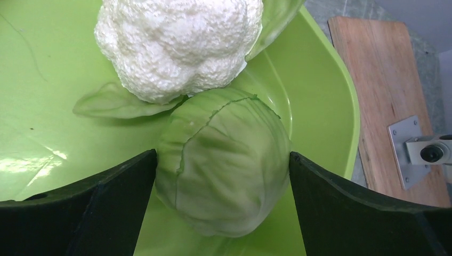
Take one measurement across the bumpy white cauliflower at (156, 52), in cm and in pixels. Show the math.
True size ≈ 9.5 cm
Edge pixels: (102, 52), (249, 52)
Apparent size = 249 - 102 = 147 px
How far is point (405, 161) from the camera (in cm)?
35.7
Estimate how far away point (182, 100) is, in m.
0.172
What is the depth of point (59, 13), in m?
0.163
